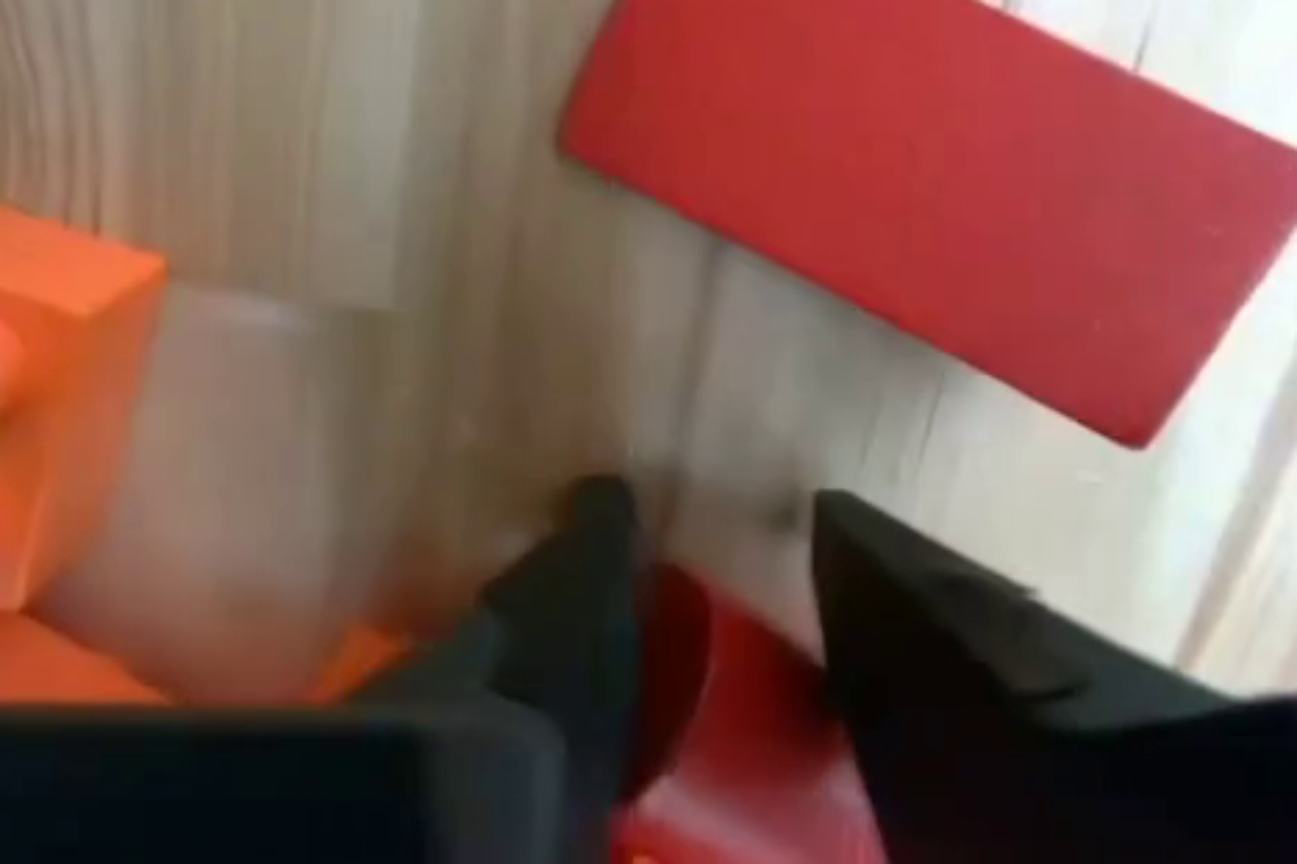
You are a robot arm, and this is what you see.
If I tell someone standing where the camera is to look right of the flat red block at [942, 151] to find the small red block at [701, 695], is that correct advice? no
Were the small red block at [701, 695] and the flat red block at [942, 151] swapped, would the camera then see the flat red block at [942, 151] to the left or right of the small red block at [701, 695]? left
